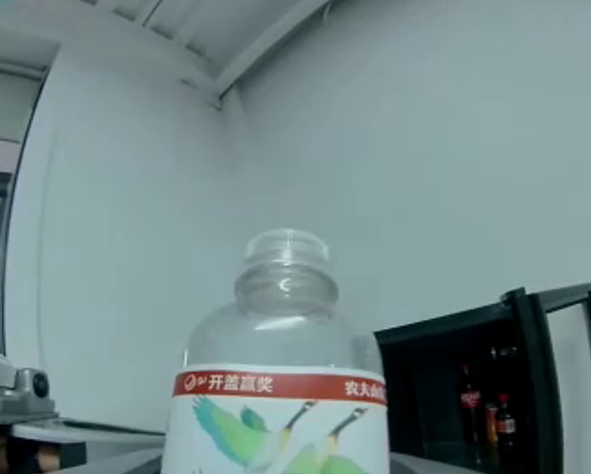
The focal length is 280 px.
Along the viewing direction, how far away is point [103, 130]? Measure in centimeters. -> About 102.3 cm
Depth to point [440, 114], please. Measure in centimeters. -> About 101.6 cm
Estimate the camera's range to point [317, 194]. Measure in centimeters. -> About 124.3 cm
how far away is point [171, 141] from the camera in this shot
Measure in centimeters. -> About 129.8 cm
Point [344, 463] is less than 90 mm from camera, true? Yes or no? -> Yes
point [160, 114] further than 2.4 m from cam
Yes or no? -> No
